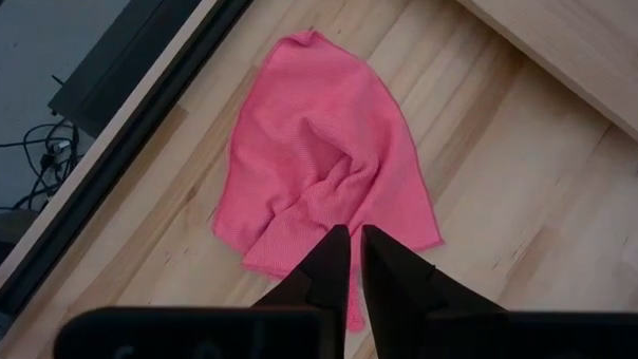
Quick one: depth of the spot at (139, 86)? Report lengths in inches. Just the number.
13.0
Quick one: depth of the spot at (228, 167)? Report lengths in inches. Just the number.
13.3
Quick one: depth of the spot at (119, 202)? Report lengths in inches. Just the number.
13.4
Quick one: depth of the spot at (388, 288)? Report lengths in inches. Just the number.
2.9
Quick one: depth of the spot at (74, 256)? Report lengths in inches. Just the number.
13.2
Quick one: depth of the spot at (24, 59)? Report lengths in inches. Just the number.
43.4
